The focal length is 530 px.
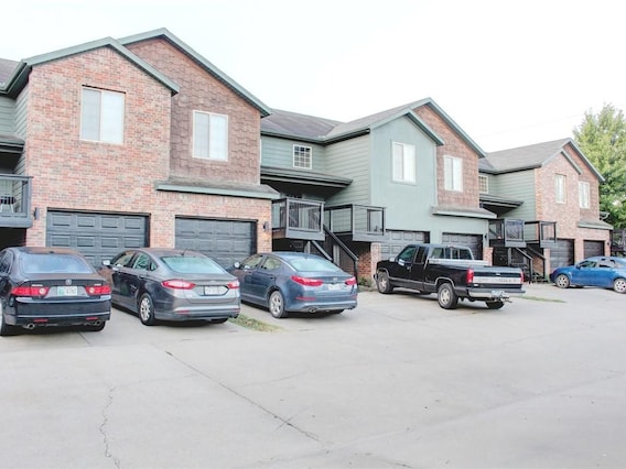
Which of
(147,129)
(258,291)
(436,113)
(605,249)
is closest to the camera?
(258,291)

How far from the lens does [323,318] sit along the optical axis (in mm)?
12421

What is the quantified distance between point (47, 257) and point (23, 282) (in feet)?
3.50

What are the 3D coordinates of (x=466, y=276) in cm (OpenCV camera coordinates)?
(409, 113, 1412)

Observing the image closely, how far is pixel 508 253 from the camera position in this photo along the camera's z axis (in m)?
25.8

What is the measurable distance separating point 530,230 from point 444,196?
6541mm

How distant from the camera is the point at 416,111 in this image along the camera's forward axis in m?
23.7

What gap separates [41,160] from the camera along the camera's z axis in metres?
13.9

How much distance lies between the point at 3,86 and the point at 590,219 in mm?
30712

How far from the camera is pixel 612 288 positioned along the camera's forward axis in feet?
72.2

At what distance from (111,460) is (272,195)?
1344cm

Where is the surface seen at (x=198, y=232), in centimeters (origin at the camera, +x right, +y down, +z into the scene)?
(-349, -5, 1631)

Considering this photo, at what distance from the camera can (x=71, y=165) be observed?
14.3 m

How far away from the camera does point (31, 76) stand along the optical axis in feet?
45.8

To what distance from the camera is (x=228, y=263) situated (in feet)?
54.9

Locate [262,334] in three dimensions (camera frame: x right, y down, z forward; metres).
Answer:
(-0.96, 1.90, 10.15)

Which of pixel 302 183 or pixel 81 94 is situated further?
pixel 302 183

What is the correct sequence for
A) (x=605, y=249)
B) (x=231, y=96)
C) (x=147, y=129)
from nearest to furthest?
(x=147, y=129), (x=231, y=96), (x=605, y=249)

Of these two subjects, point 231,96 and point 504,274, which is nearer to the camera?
point 504,274

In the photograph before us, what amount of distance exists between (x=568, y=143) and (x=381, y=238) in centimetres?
1643

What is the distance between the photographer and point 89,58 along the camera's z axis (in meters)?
14.8

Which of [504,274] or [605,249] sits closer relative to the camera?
[504,274]

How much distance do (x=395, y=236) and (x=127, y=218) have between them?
10.9m
